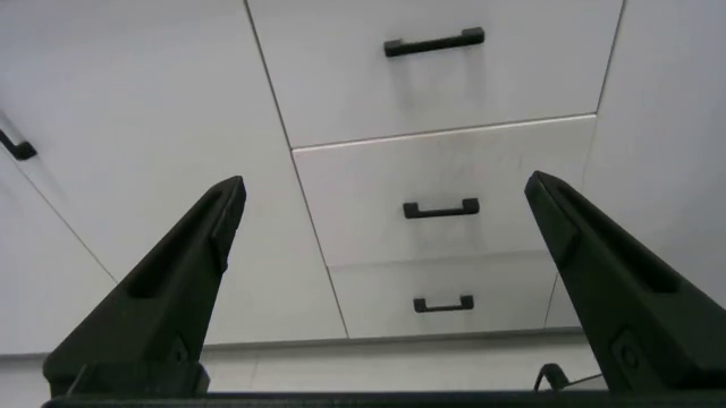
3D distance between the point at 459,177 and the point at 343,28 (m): 0.239
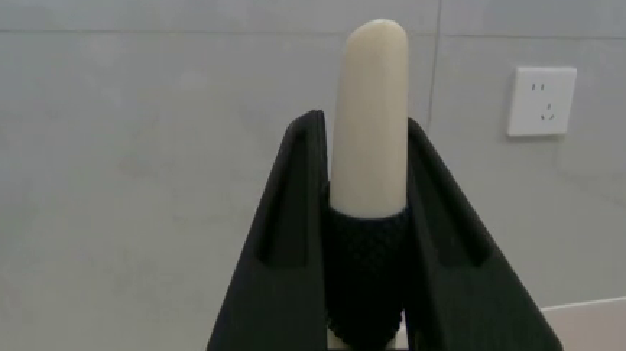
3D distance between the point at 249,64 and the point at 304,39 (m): 0.062
